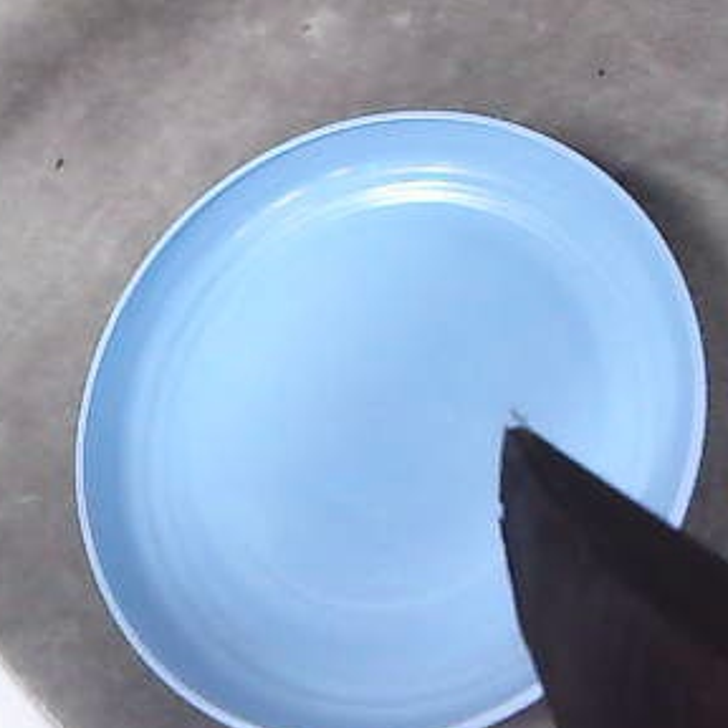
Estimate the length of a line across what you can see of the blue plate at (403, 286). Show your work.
Physical span: about 19.7 cm
Edges: (173, 689), (591, 165)
Span in the image = sqrt((591 - 173)^2 + (689 - 165)^2) = 670 px
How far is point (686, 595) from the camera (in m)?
0.085
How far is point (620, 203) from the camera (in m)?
0.331
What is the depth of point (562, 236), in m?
0.347
